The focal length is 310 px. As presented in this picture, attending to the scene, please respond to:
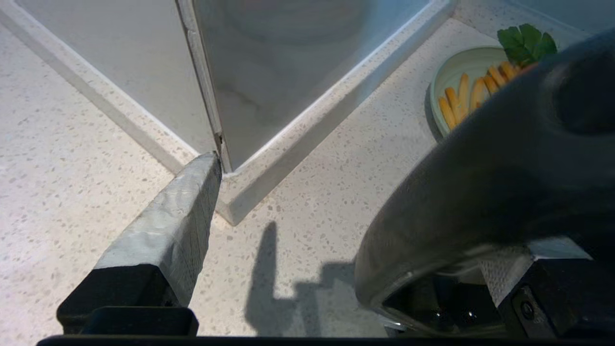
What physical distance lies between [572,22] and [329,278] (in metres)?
0.412

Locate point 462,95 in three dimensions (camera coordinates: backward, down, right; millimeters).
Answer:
(-354, -96, 175)

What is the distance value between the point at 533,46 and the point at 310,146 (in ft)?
0.907

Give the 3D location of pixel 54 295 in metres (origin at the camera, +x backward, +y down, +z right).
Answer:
(-0.216, 0.082, -0.180)

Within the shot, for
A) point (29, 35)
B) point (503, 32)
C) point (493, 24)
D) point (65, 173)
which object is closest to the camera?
point (65, 173)

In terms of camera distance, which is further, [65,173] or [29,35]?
[29,35]

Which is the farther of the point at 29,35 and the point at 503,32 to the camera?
the point at 503,32

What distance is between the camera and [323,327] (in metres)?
0.221

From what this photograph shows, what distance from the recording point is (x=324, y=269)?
0.245 meters

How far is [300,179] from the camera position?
0.287 metres

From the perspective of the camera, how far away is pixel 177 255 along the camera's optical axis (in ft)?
0.301

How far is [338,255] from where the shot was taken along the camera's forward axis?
9.95 inches

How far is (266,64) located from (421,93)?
24.3 centimetres

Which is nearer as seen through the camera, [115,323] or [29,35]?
[115,323]

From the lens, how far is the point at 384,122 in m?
0.336

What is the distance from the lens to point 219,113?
173 millimetres

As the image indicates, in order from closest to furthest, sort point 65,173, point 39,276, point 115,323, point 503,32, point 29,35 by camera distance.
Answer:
point 115,323 → point 39,276 → point 65,173 → point 29,35 → point 503,32

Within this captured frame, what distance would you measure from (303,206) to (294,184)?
0.075ft

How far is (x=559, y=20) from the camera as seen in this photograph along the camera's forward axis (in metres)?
0.370

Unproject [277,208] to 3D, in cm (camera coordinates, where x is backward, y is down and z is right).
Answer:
(-26.9, 2.5, -2.7)

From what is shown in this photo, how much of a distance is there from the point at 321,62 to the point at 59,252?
0.805ft

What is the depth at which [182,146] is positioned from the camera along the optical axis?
0.785 ft

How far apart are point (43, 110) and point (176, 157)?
171mm
